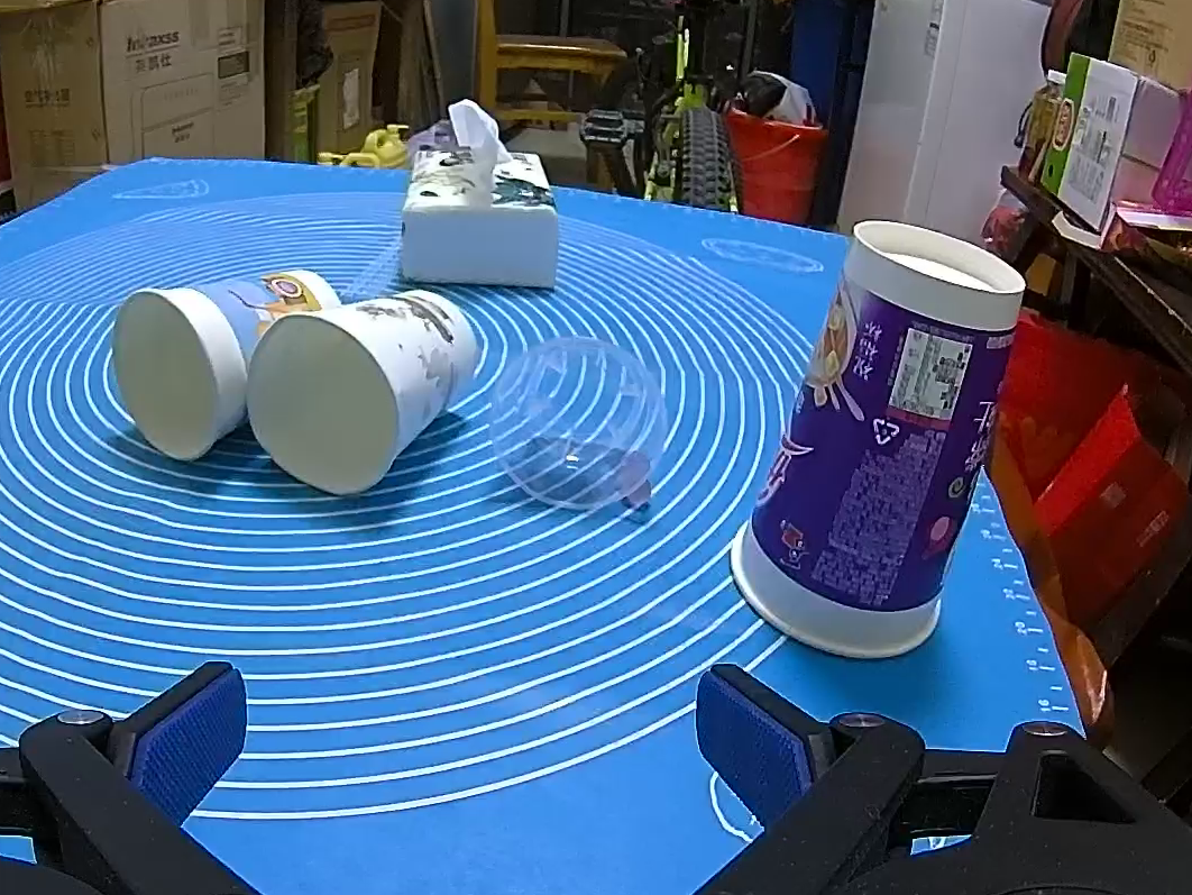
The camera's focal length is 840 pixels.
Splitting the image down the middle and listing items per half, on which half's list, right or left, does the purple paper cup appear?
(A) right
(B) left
(A)

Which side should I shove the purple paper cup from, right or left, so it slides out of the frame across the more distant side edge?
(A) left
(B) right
(B)

